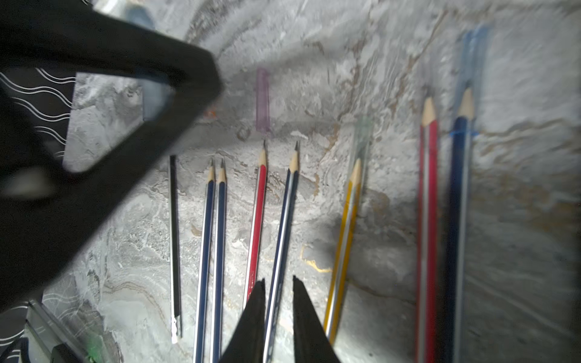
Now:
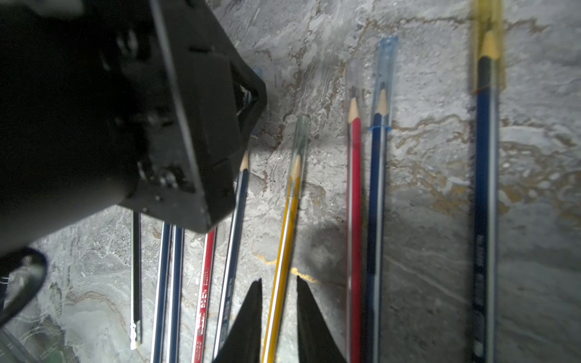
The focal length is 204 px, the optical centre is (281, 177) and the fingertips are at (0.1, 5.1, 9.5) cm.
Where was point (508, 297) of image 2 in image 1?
out of view
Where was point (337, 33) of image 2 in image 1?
[405, 24]
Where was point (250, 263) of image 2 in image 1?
[299, 269]
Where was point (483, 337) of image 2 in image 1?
out of view
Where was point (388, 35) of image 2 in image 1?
[473, 26]
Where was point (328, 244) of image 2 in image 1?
[392, 256]
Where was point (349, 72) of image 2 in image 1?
[421, 68]
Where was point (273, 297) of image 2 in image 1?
[329, 308]
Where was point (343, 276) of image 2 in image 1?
[413, 292]
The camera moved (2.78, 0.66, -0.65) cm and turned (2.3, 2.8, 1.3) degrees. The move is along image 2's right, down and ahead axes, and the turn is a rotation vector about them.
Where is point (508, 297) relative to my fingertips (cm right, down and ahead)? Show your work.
Match in image 1: out of view, so can't triangulate
Depth ≈ 8.0 cm
Right of the camera ≈ 8.9 cm
Down from the camera ≈ 4.4 cm
From the fingertips = (right, down, depth) − fingertips = (8.9, 4.4, 8.0) − (0.1, 5.1, 9.5) = (8.8, -0.7, -1.5) cm
Between the fingers? no
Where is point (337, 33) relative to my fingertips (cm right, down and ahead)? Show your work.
Match in image 1: (405, 24)
Lens distortion: small
Without the rotation = (405, 24) rotated by (-2.3, -2.8, -1.3) degrees = (385, 38)
Parallax in x = 385 − 337 = 48 px
Pixels from centre = 385 − 281 = 104 px
Depth = (focal length × move right − pixels from centre × move ahead) ÷ parallax = (204 × 2.78 − 104 × (-0.65)) ÷ 48 = (567.12 − (-67.6)) ÷ 48 = 634.72 ÷ 48 = 13.2 cm
Right of the camera ≈ 3.7 cm
Down from the camera ≈ -8.7 cm
From the fingertips = (right, down, depth) − fingertips = (3.7, -8.7, 13.2) − (0.1, 5.1, 9.5) = (3.6, -13.8, 3.7) cm
Between the fingers? no
